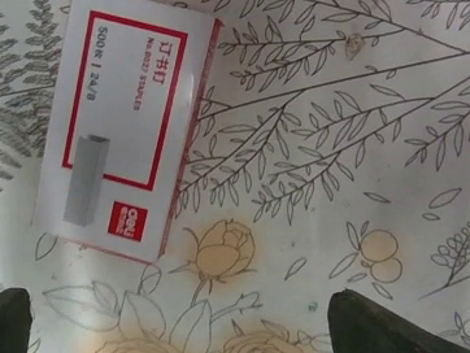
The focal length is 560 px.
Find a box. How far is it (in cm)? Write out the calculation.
Position in the image: (140, 43)
Edge pixels: (88, 244), (148, 2)
Span in pixels = √((148 - 88)² + (244 - 2)²) = 249 px
Actual span ≈ 6.7 cm
Depth = focal length × actual span / span in pixels = 560 × 6.7 / 249 = 15.1 cm
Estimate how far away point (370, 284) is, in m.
0.163
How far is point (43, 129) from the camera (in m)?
0.169
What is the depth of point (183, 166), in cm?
16.0
